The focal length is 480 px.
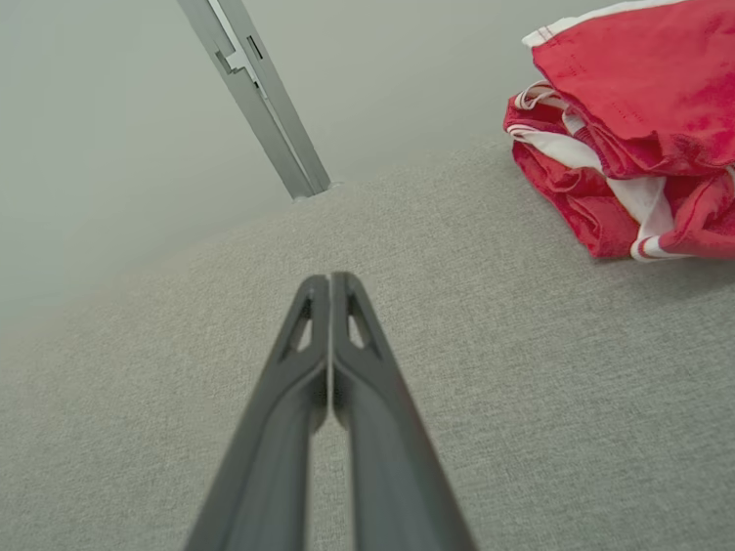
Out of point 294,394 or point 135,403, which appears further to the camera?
point 135,403

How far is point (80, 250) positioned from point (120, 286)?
45.2 cm

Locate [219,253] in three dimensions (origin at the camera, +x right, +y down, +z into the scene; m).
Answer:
(-0.148, -0.022, 0.468)

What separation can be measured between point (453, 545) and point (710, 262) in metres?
0.251

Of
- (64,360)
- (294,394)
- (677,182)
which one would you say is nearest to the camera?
(294,394)

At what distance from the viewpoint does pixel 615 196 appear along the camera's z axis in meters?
0.296

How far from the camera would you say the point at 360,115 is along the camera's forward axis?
0.740 meters

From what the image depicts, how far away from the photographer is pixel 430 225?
35.9 centimetres

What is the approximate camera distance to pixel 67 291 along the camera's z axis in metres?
0.918

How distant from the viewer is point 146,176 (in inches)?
30.68

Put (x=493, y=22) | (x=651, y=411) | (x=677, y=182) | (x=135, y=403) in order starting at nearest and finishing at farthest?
(x=651, y=411), (x=677, y=182), (x=135, y=403), (x=493, y=22)

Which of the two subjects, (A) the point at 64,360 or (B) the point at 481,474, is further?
(A) the point at 64,360

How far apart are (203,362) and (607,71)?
31.5 centimetres

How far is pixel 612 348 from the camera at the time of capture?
0.236 m

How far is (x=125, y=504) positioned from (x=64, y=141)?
2.238 feet

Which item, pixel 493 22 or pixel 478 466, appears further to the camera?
pixel 493 22

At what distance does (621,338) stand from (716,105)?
0.131m

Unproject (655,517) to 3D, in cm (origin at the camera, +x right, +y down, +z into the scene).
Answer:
(10.2, 8.6, 18.5)

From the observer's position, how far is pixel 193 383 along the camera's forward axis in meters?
0.324

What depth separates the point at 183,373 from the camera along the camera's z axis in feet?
1.100

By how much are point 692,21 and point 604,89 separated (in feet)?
0.273

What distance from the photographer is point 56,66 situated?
25.92 inches

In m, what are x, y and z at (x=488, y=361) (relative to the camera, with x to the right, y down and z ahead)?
(0.060, 0.043, 0.254)
